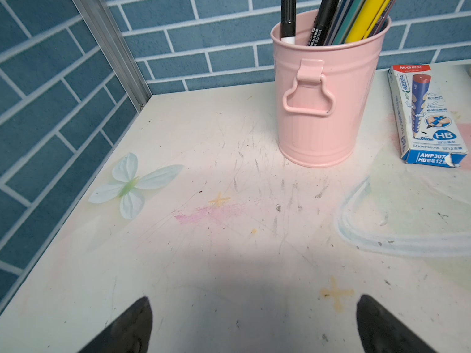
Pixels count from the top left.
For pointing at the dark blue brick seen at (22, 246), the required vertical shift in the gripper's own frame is down.
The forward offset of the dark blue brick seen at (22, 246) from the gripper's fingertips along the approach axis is 135 millimeters.
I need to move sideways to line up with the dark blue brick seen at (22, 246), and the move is 290 millimeters to the left.
